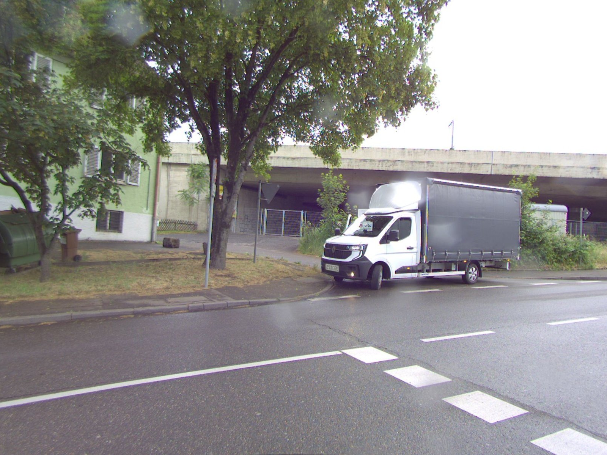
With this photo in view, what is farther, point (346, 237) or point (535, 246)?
point (535, 246)

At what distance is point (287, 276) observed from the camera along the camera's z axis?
11232 millimetres

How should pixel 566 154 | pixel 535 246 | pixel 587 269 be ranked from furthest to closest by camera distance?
pixel 566 154 > pixel 535 246 > pixel 587 269

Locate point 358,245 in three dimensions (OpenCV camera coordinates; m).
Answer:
(1.54, 0.50, 10.49)

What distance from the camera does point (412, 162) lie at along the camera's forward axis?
29.8m

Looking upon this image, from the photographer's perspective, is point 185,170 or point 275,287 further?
point 185,170

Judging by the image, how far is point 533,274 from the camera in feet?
51.4

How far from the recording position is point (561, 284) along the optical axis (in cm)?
1205

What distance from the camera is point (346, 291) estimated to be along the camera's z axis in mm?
9527

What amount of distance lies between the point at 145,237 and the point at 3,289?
10360mm

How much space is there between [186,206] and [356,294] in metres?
25.6

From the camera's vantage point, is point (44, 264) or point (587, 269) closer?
point (44, 264)

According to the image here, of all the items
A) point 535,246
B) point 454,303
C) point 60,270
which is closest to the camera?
point 454,303

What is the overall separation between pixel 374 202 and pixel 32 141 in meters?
9.16

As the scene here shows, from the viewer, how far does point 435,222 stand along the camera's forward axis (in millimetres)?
11693

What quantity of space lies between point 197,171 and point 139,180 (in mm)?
14215

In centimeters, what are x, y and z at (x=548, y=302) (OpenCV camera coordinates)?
(564, 167, 876)

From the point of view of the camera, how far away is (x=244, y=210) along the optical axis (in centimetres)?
3700

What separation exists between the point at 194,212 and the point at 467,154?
74.4ft

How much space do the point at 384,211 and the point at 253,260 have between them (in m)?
4.63

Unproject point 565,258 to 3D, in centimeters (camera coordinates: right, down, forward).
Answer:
(1280, 145, 1869)

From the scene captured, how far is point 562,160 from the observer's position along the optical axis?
28.6 meters

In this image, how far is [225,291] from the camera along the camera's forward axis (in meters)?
8.67
